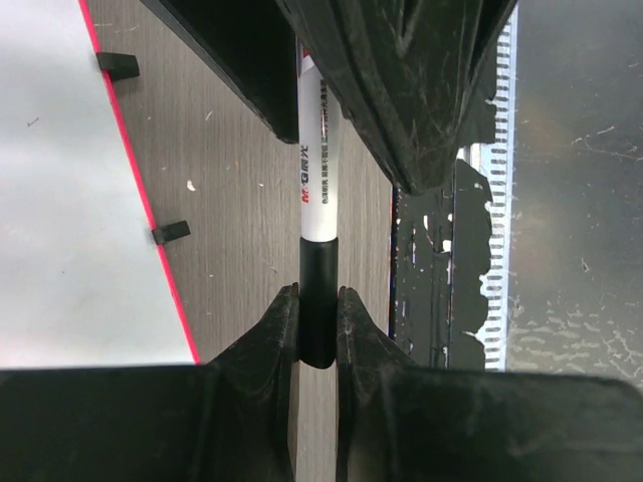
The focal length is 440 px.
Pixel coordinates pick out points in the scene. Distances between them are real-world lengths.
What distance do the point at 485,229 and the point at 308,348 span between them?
1.320 ft

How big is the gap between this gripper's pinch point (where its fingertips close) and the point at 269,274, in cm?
26.4

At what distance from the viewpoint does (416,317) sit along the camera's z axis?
442mm

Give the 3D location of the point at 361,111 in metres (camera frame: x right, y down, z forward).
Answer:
(0.007, -0.024, 0.082)

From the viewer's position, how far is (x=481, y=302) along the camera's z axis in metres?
0.454

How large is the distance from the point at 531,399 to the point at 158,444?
0.028m

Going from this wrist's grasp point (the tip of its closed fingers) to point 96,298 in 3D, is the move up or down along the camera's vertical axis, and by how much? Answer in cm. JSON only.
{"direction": "down", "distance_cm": 2.3}

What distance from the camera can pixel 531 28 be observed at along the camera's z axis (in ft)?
1.485

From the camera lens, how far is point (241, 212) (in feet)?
1.316

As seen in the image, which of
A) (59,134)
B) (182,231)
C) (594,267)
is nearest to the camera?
(59,134)

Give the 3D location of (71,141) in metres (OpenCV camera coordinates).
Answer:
(-0.181, -0.072, 0.313)

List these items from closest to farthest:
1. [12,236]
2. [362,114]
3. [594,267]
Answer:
[362,114] < [12,236] < [594,267]

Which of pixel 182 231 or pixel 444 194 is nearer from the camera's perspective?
pixel 182 231

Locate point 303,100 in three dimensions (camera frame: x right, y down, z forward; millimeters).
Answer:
(-4, -34, 104)

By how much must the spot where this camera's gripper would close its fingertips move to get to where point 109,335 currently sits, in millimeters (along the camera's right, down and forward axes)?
(-153, 50, 165)

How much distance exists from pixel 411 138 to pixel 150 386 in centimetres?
6.6

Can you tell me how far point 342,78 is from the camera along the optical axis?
7.6cm

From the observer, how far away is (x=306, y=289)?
0.124 metres

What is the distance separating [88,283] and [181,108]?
0.172m

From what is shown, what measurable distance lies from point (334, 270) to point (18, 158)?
26.4 cm

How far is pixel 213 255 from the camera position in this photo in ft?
1.304

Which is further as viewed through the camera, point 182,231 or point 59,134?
point 182,231

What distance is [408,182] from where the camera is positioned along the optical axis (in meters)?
0.090

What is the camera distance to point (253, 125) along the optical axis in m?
0.400

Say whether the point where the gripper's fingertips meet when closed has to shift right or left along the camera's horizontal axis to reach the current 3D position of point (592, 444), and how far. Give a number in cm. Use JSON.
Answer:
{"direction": "right", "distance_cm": 2.1}

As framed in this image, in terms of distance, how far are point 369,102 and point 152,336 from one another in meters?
0.319

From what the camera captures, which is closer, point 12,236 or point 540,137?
point 12,236
